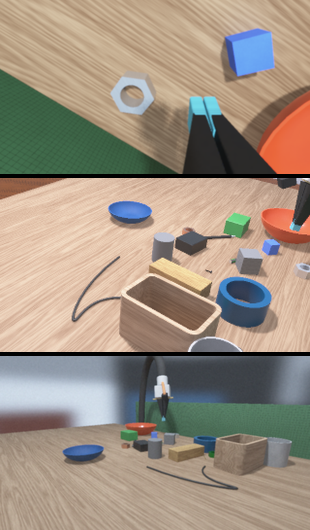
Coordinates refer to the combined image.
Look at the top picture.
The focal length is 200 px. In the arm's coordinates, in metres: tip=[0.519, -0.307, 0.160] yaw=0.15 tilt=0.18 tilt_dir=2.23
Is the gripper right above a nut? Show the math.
Nut: pixel (130, 102)
Spot straight below the gripper: (193, 68)
Error right in the image ~ -0.065 m
Error up in the image ~ -0.036 m
Image right, in the arm's axes = (cos(yaw), sin(yaw)) = (cos(0.15), sin(0.15)) = (0.989, 0.149)
Image up, in the arm's axes = (-sin(yaw), cos(yaw)) = (-0.149, 0.989)
Move = error right * image right + error up * image up = -0.065 * (0.989, 0.149) + (-0.036) * (-0.149, 0.989) = (-0.059, -0.045) m
Target = tip + move = (0.519, -0.307) + (-0.059, -0.045) = (0.460, -0.352) m
Length of the move = sqrt((-0.059)**2 + (-0.045)**2) = 0.074 m
Lined up (within 0.02 m)? 0.074 >= 0.02, so no
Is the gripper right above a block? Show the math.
Block: pixel (250, 51)
Spot straight below the gripper: (193, 68)
Error right in the image ~ 0.044 m
Error up in the image ~ 0.024 m
Image right, in the arm's axes = (cos(yaw), sin(yaw)) = (cos(0.15), sin(0.15)) = (0.989, 0.149)
Image up, in the arm's axes = (-sin(yaw), cos(yaw)) = (-0.149, 0.989)
Move = error right * image right + error up * image up = 0.044 * (0.989, 0.149) + 0.024 * (-0.149, 0.989) = (0.040, 0.030) m
Target = tip + move = (0.519, -0.307) + (0.040, 0.030) = (0.559, -0.277) m
Length of the move = sqrt(0.040**2 + 0.030**2) = 0.050 m
Lined up (within 0.02 m)? 0.050 >= 0.02, so no
